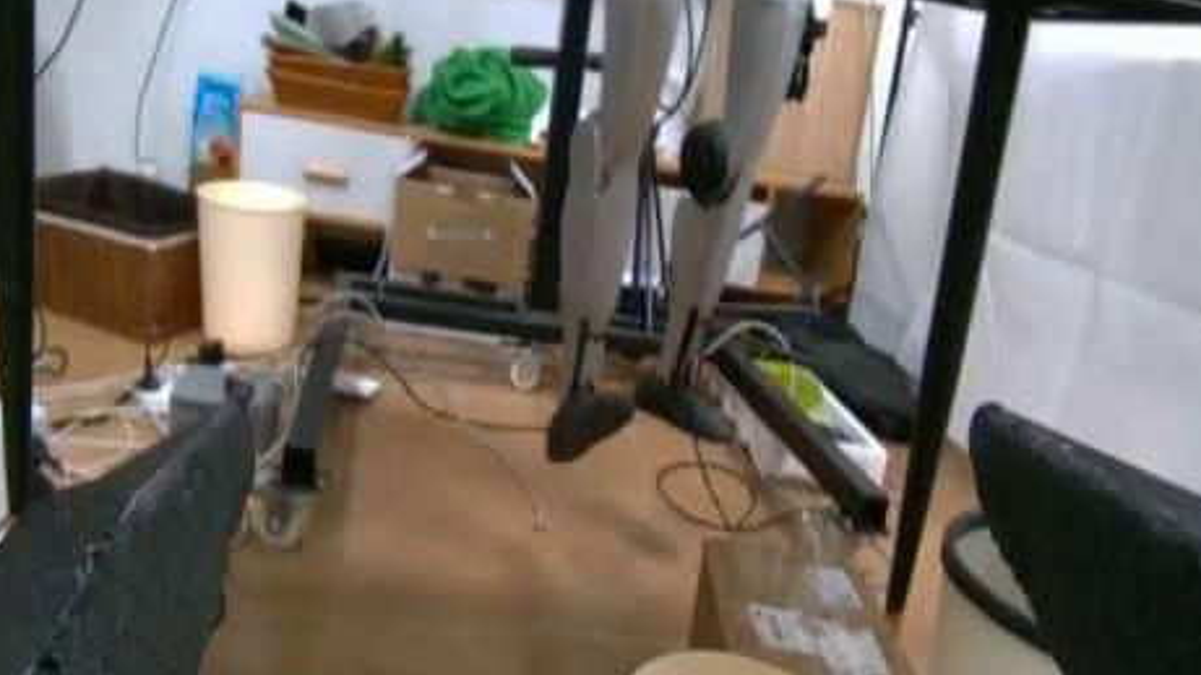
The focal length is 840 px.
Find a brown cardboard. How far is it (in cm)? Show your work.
Pixel: (465, 225)
Opposite edges: (395, 216), (532, 234)
Apparent size = √((532 − 395)² + (234 − 216)²) = 138 px
Actual size ≈ 35.1 cm
Depth = focal length × actual size ÷ apparent size = 840 × 35.1 ÷ 138 = 213.7 cm
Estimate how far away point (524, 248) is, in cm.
218.0
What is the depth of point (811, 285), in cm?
255.0
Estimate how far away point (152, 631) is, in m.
0.09
